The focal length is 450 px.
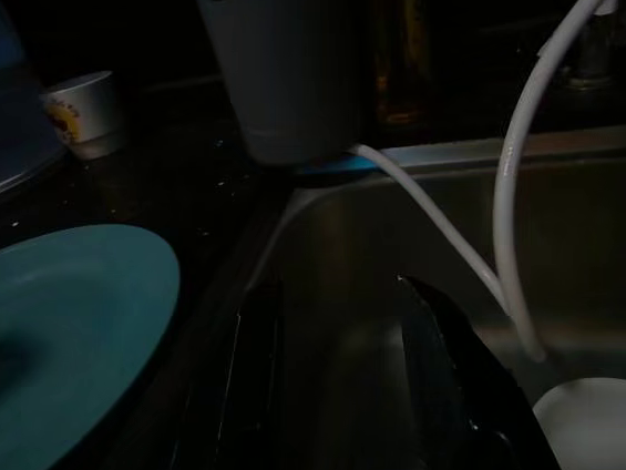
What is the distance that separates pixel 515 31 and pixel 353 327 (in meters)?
0.31

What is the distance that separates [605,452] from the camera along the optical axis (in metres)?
0.35

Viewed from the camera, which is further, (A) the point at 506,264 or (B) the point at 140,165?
(B) the point at 140,165

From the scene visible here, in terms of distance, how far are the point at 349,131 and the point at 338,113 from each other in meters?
0.02

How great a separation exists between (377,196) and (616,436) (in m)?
0.26

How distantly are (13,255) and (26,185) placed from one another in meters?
0.20

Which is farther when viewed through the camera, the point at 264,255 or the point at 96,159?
the point at 96,159

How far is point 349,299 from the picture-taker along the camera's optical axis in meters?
0.42

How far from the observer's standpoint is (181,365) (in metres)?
0.23

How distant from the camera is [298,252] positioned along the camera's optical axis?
36.8cm

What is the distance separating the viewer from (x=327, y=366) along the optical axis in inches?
16.30

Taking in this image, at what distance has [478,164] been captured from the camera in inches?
14.49

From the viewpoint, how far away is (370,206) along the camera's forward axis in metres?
0.39

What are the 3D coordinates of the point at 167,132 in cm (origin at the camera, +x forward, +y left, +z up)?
(52.8, 17.5, 12.4)

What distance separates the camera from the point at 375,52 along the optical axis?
1.198 feet

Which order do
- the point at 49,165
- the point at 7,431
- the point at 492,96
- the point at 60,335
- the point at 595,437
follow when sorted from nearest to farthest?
the point at 7,431, the point at 60,335, the point at 595,437, the point at 492,96, the point at 49,165

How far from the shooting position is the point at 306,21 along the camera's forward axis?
310 mm

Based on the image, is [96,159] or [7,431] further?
[96,159]

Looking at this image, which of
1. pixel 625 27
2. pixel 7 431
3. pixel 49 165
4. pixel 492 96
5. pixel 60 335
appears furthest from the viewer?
pixel 49 165

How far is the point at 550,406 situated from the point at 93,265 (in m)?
0.35

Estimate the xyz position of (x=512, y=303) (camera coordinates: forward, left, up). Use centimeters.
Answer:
(25.4, -11.2, -3.8)

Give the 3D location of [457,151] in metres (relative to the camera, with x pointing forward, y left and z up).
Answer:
(0.374, -0.121, 0.071)

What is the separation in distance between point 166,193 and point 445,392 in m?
0.34
